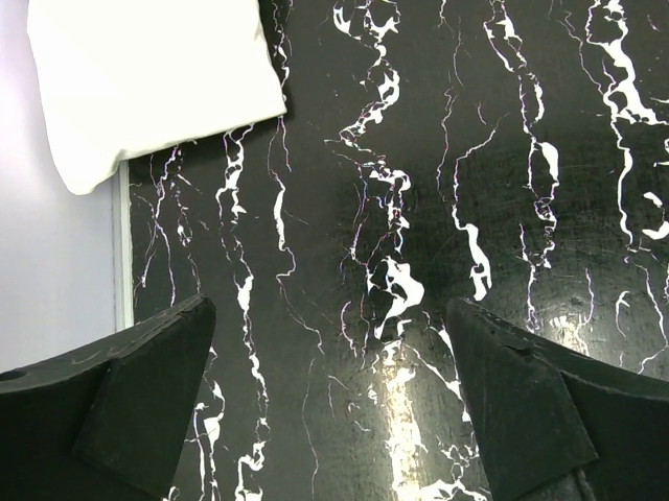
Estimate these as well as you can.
Quick check: how far is the surface at (446, 125) from the white t-shirt @ (147, 84), in metres?
0.241
How far are the surface at (382, 238) and the surface at (201, 180) from each other, in metres?
0.166
Can you tell how far the white t-shirt @ (147, 84) is from the camera, in metres?
0.330
what is distance of the surface at (446, 125) to the camera
Give it in metres.
0.293
Is the surface at (318, 374) less than 0.2 m out from the lens? Yes or no?
no
